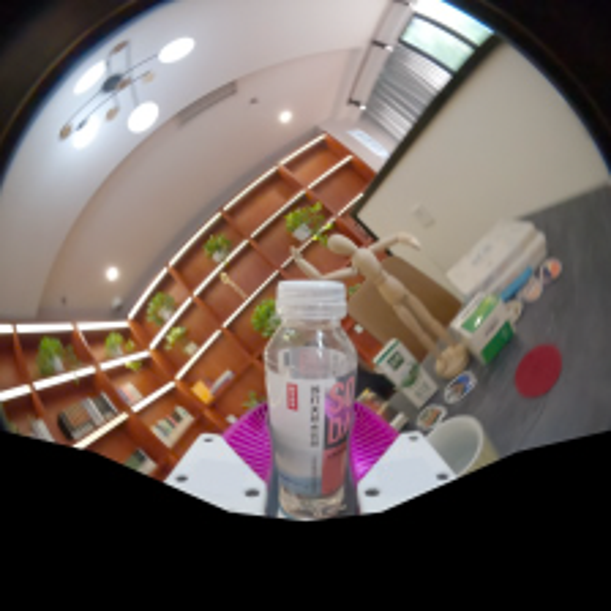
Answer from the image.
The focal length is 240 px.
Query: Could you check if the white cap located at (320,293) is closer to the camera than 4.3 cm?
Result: No
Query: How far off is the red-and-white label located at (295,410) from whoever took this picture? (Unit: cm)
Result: Approx. 10 cm
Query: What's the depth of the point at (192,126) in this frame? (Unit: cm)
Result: Approx. 120 cm
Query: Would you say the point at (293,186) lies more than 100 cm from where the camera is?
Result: Yes
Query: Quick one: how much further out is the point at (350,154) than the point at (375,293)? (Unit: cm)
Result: Approx. 134 cm
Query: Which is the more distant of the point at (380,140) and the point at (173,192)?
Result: The point at (380,140)
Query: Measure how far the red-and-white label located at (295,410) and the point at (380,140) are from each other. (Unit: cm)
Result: Approx. 323 cm
